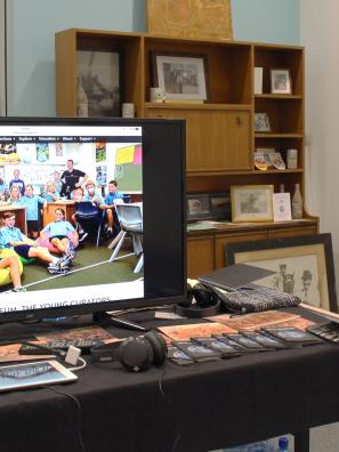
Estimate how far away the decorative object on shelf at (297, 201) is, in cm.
587.5
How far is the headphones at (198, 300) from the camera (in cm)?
249.6
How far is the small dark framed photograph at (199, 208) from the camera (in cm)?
560.9
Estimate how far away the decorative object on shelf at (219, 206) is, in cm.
569.9
